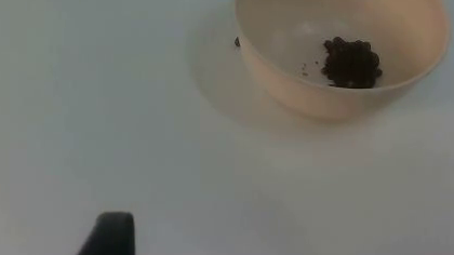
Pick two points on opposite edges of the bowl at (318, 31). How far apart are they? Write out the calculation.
Real size ≈ 14.1 cm
Edge pixels: (240, 31), (449, 31)
Size in the image = 449 − 240 = 209 px
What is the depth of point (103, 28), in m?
0.546
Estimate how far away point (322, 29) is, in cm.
53.2
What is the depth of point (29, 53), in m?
0.528
